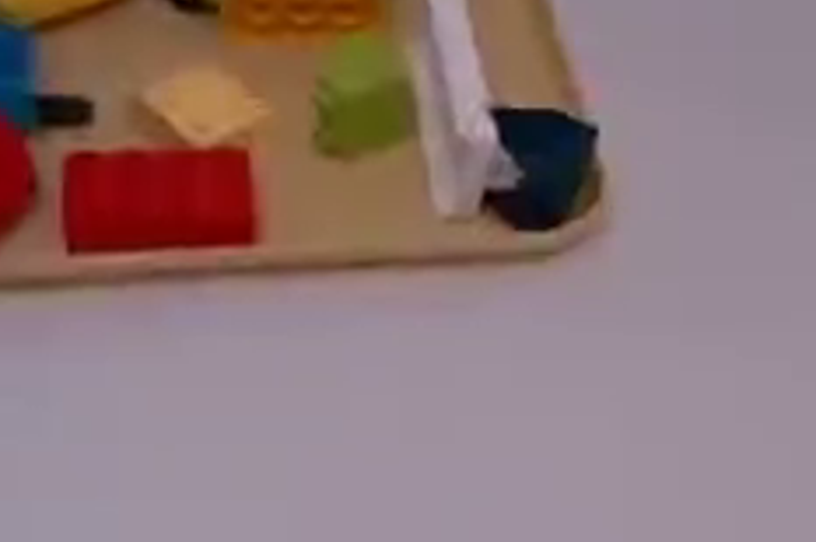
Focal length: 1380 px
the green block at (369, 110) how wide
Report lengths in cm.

Somewhere near 3.5 cm.

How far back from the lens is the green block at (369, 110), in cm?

About 50.7 cm from the camera.

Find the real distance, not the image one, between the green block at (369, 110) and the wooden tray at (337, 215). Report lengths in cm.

Just about 4.2 cm.

